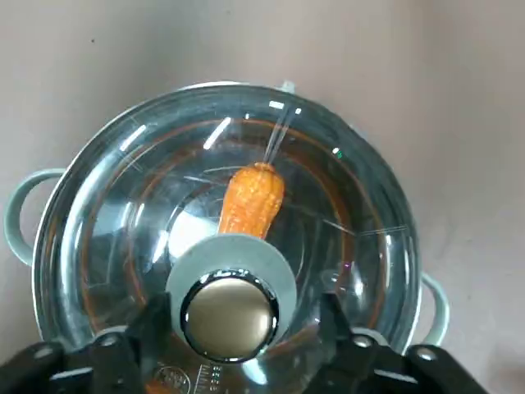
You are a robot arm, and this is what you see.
**Question:** Work out how far left or right the round knob is from the claw.
**Answer:** 0.7 centimeters left

**Question:** Does the TCP fall short of the orange corn after 6.8 centimeters along its heading? Write 1 for yes and 0 for no.
**Answer:** 1

**Question:** Is the arm lined up on the orange corn, give or take 5 centimeters? Write 1 for yes and 0 for no.
**Answer:** 1

